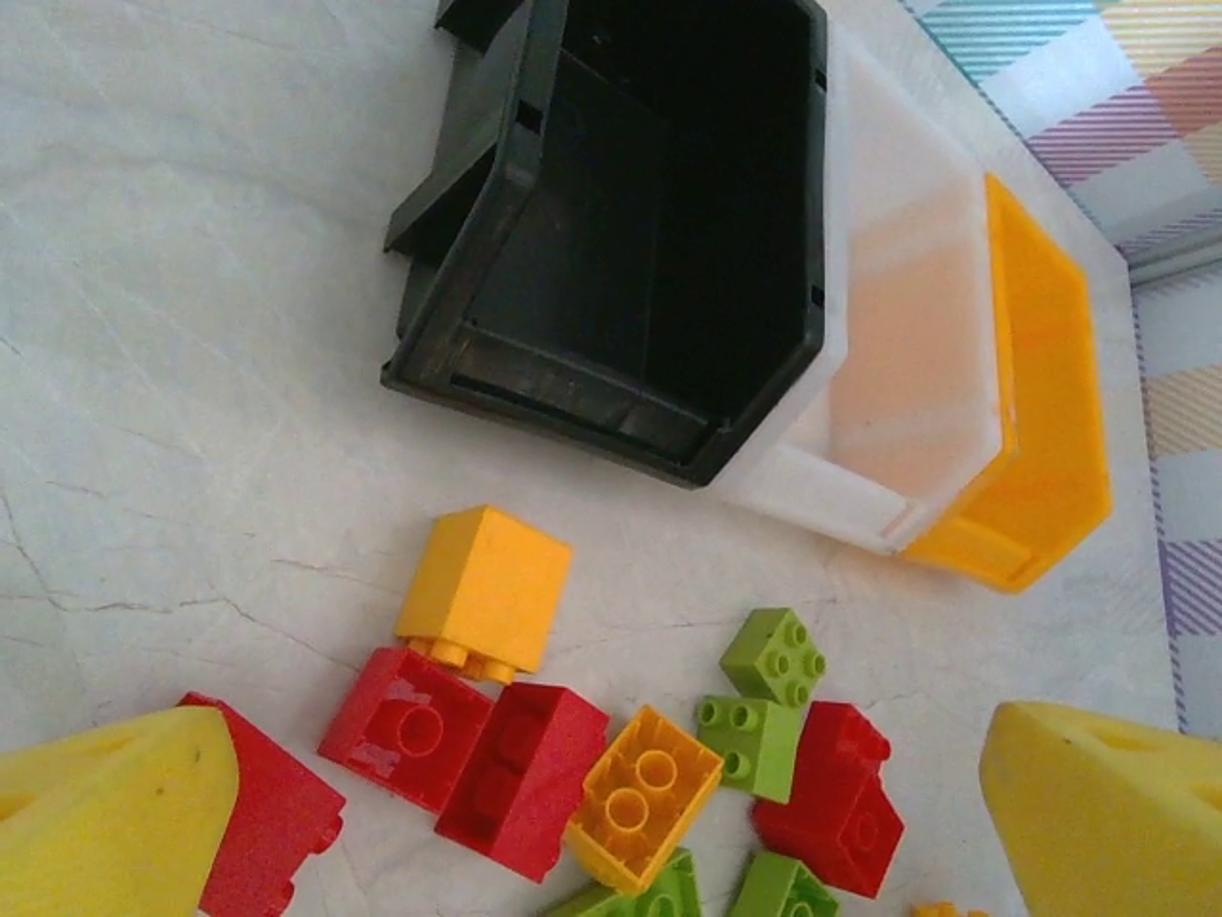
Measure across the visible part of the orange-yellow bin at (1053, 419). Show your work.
Real span ≈ 18.0 cm
Edge pixels: (993, 587), (1067, 257)
Span in the image = √((1067 − 993)² + (587 − 257)²) = 338 px
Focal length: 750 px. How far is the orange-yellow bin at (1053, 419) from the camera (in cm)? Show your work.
Depth = focal length × real span ÷ span in the image = 750 × 18.0 ÷ 338 = 39.9 cm
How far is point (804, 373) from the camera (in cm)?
24.4
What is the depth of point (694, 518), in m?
0.301
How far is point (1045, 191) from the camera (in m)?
0.643
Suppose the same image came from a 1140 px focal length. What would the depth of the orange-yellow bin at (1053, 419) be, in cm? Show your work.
Depth = focal length × real span ÷ span in the image = 1140 × 18.0 ÷ 338 = 60.7 cm
